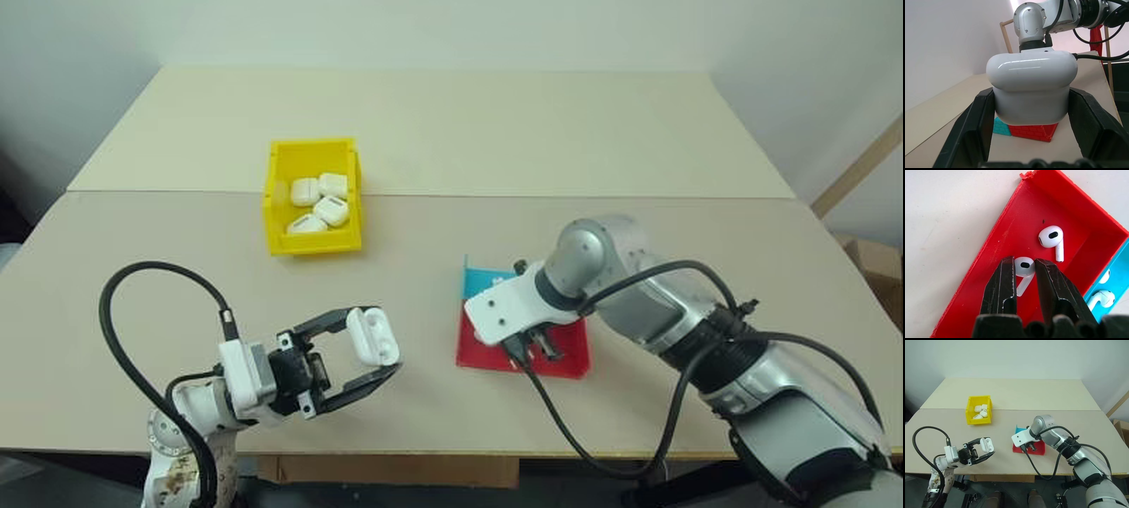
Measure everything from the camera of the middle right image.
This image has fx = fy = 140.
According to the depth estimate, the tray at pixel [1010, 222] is ten centimetres from the camera.
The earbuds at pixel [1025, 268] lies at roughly ten centimetres from the camera.
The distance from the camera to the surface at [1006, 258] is ten centimetres.
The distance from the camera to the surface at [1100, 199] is eleven centimetres.
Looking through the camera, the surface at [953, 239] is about ten centimetres away.
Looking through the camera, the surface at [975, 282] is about eleven centimetres away.
